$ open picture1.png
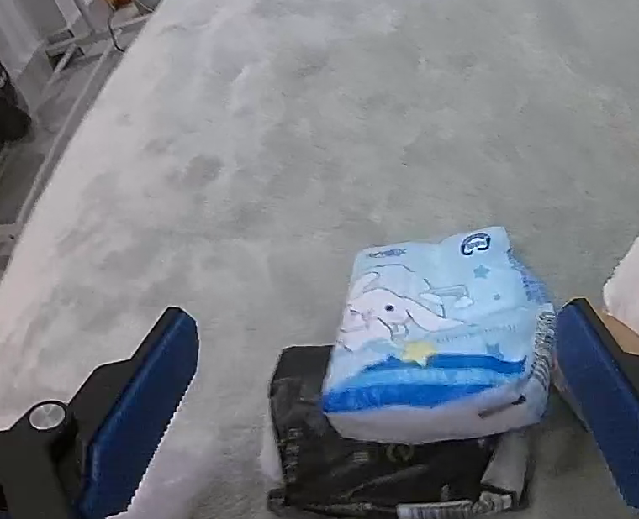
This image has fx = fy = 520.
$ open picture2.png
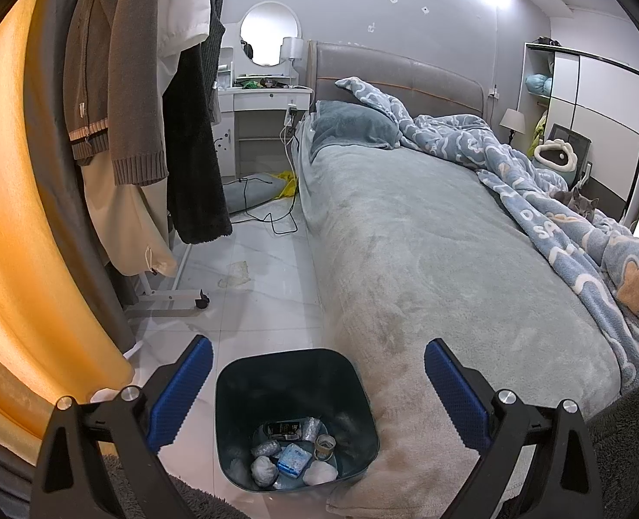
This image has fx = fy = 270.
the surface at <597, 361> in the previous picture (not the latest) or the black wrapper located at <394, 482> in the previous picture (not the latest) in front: The surface at <597, 361> in the previous picture (not the latest).
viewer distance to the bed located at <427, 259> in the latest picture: 38.4 centimetres.
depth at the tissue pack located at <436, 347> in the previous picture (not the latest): 12.5 centimetres.
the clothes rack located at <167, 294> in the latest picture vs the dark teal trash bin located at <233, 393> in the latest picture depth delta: 39.6 centimetres.
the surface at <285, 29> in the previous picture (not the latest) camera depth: 29.9 centimetres.
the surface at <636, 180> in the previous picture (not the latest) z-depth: 17.4 centimetres.
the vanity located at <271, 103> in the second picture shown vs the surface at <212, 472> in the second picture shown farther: The vanity located at <271, 103> in the second picture shown.
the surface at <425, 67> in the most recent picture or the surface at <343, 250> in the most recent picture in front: The surface at <343, 250> in the most recent picture.
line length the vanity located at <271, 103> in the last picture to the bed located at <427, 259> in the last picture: 150.0 centimetres.
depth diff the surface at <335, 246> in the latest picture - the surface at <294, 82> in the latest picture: -95.7 centimetres.
